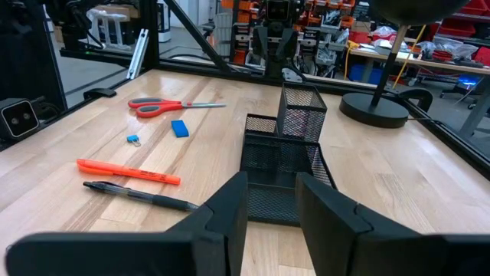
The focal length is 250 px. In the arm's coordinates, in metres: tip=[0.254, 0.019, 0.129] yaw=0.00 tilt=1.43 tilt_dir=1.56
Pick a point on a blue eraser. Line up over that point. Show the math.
Blue eraser: pixel (179, 127)
Where the gripper would land: below the picture
Gap right in the picture ≈ -0.112 m
Gap up in the picture ≈ 0.290 m
Picture right, in the arm's axes = (cos(yaw), sin(yaw)) = (cos(0.00), sin(0.00)) = (1.000, 0.000)
Picture up, in the arm's axes = (-sin(yaw), cos(yaw)) = (0.000, 1.000)
Move = gap right × picture right + gap up × picture up = -0.112 × (1.000, 0.000) + 0.290 × (0.000, 1.000) = (-0.112, 0.290) m
Goal = tip + move = (0.254, 0.019) + (-0.112, 0.290) = (0.142, 0.309) m
Length of the move = √((-0.112)² + 0.290²) = 0.311 m
Already lined up (within 0.02 m)? 0.311 ≥ 0.02, so no
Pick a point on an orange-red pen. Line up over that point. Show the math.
Orange-red pen: pixel (93, 167)
Where the gripper would land: below the picture
Gap right in the picture ≈ -0.191 m
Gap up in the picture ≈ 0.166 m
Picture right, in the arm's axes = (cos(yaw), sin(yaw)) = (cos(0.00), sin(0.00)) = (1.000, 0.000)
Picture up, in the arm's axes = (-sin(yaw), cos(yaw)) = (0.000, 1.000)
Move = gap right × picture right + gap up × picture up = -0.191 × (1.000, 0.000) + 0.166 × (0.000, 1.000) = (-0.191, 0.166) m
Goal = tip + move = (0.254, 0.019) + (-0.191, 0.166) = (0.063, 0.185) m
Length of the move = √((-0.191)² + 0.166²) = 0.253 m
Already lined up (within 0.02 m)? 0.253 ≥ 0.02, so no
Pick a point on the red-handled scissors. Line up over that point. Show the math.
Red-handled scissors: pixel (150, 106)
Where the gripper would land: below the picture
Gap right in the picture ≈ -0.185 m
Gap up in the picture ≈ 0.358 m
Picture right, in the arm's axes = (cos(yaw), sin(yaw)) = (cos(0.00), sin(0.00)) = (1.000, 0.000)
Picture up, in the arm's axes = (-sin(yaw), cos(yaw)) = (0.000, 1.000)
Move = gap right × picture right + gap up × picture up = -0.185 × (1.000, 0.000) + 0.358 × (0.000, 1.000) = (-0.185, 0.358) m
Goal = tip + move = (0.254, 0.019) + (-0.185, 0.358) = (0.069, 0.377) m
Length of the move = √((-0.185)² + 0.358²) = 0.403 m
Already lined up (within 0.02 m)? 0.403 ≥ 0.02, so no
